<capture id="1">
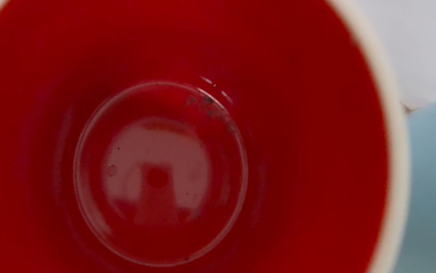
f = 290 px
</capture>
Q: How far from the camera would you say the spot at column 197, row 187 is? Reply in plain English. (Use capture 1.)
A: It's 12.5 cm away.
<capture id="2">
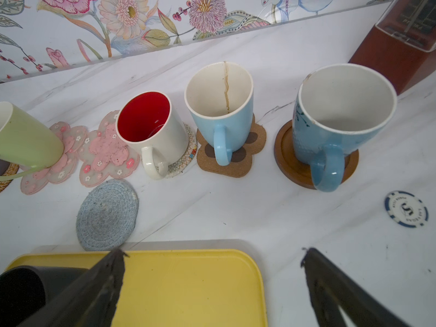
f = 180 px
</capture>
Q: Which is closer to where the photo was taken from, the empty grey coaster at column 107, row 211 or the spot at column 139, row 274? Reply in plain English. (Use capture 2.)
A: Closer: the spot at column 139, row 274
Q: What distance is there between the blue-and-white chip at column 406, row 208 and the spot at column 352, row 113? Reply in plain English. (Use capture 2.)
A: Somewhere around 12.7 cm.
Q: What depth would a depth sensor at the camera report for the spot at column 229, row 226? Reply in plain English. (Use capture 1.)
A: I'd estimate 12.3 cm.
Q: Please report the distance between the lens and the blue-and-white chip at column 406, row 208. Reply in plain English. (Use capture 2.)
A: Roughly 23.0 cm.
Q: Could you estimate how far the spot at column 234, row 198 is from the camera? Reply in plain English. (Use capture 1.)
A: The depth is 12.7 cm.
